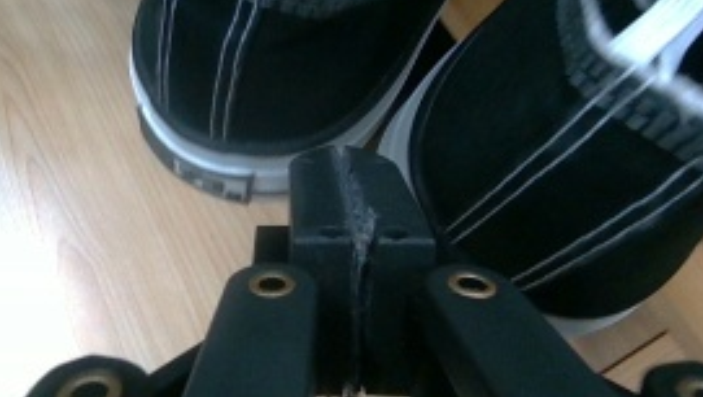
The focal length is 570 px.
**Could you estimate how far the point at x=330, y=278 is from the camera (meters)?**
I'd say 0.08 meters.

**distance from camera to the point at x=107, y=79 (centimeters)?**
36 centimeters.

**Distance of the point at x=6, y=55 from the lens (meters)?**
About 0.35 meters.

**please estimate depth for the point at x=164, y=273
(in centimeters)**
Estimated at 33 centimeters.

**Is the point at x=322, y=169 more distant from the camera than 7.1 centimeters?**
Yes.

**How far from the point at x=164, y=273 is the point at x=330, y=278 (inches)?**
roughly 11 inches

